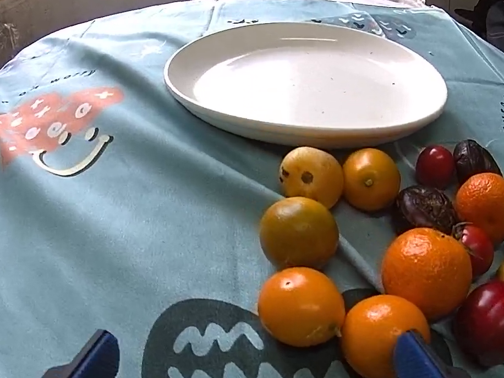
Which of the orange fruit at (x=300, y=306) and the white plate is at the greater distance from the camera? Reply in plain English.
The white plate sits farther back.
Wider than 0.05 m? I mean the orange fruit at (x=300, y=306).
No
